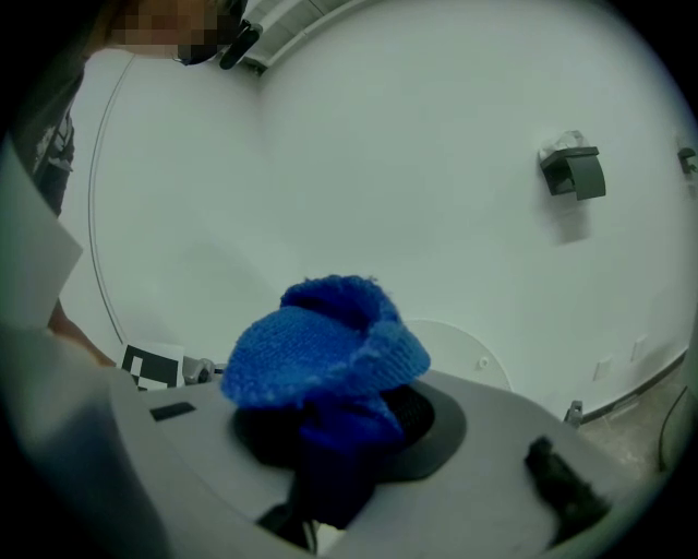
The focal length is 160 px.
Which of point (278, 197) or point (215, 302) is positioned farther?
point (278, 197)

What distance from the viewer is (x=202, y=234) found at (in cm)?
45.8

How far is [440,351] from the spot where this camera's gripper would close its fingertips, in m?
0.227

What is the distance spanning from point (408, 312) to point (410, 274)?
0.130 meters

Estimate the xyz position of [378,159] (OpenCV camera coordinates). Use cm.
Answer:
(9.8, -40.5, 49.2)

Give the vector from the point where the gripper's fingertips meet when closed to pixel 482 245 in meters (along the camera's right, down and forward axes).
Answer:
(0.383, -0.146, 0.285)

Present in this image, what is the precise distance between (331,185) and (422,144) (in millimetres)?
362

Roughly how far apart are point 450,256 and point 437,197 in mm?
184

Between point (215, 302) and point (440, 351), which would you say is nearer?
point (440, 351)

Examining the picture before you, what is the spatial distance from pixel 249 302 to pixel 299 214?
439mm

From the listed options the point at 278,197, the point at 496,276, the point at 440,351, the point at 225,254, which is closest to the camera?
the point at 440,351

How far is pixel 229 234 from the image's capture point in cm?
54.7

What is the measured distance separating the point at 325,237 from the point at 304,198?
0.212 m

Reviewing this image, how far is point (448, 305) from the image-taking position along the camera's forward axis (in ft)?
1.518

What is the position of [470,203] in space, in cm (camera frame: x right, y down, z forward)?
(34.7, -21.5, 39.2)

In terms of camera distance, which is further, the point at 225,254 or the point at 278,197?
the point at 278,197

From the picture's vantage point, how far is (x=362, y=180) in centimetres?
53.5

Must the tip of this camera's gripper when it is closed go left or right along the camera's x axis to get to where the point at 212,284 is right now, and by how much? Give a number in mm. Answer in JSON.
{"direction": "left", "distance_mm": 484}

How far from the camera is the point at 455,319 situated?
456 millimetres

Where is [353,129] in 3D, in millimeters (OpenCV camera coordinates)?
(13, -561, 498)

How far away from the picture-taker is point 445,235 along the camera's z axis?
0.444 meters

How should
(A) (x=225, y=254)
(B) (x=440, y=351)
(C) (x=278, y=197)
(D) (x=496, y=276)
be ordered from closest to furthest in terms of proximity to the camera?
(B) (x=440, y=351) < (D) (x=496, y=276) < (A) (x=225, y=254) < (C) (x=278, y=197)

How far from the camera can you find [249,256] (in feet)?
2.018

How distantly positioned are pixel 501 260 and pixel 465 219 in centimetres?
15.5

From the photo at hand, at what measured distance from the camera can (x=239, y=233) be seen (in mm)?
581

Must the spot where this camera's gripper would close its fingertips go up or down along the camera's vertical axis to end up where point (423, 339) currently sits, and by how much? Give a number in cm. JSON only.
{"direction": "down", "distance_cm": 5.3}

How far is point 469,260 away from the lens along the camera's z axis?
417 mm
